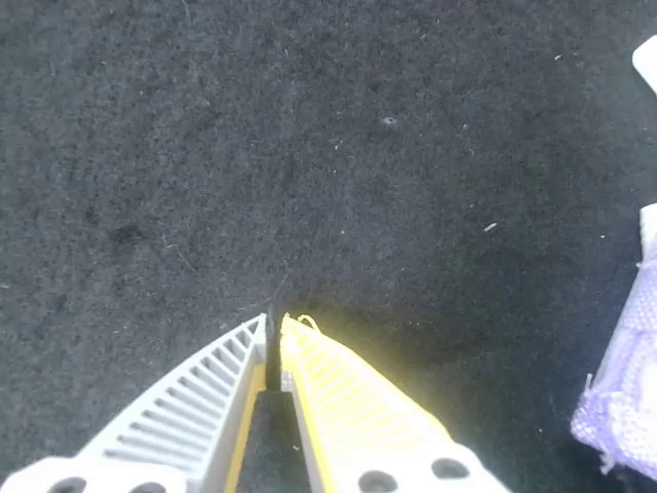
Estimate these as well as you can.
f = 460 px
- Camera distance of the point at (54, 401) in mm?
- Approximately 93 mm.
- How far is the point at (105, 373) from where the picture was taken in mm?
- Approximately 94 mm.
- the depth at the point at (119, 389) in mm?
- Approximately 94 mm.
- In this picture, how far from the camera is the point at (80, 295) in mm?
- Approximately 96 mm.
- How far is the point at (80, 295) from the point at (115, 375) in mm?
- Approximately 18 mm.
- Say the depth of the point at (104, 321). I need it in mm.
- Approximately 96 mm.
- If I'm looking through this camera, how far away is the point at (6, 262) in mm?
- Approximately 94 mm.
